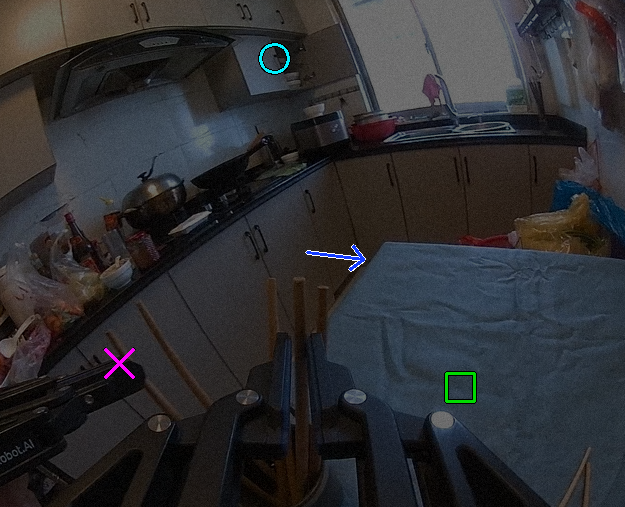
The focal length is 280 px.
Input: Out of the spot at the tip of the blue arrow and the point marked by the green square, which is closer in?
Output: point marked by the green square
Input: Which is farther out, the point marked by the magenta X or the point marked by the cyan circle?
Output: point marked by the cyan circle
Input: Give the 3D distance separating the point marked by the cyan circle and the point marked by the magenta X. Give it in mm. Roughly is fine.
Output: 1916
